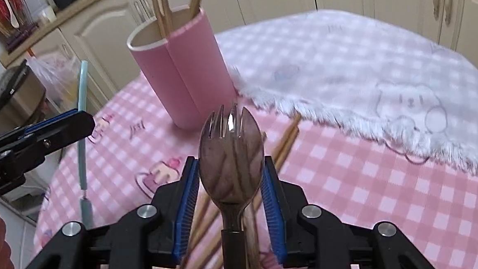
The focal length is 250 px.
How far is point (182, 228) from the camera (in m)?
0.075
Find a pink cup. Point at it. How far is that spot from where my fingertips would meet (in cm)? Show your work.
Where the fingertips would meet: at (232, 170), depth ≈ 12.9 cm
Pink cup: at (183, 67), depth ≈ 21.7 cm
Forward = object depth − fingertip depth = 21.7 − 12.9 = 8.8 cm
Right of the fingertips ≈ -4.2 cm
Down from the fingertips ≈ -6.6 cm
Distance = √(forward² + right² + down²) = √(8.8² + (-4.2)² + (-6.6)²) = 11.8 cm
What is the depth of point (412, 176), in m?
0.156
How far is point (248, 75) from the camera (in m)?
0.307
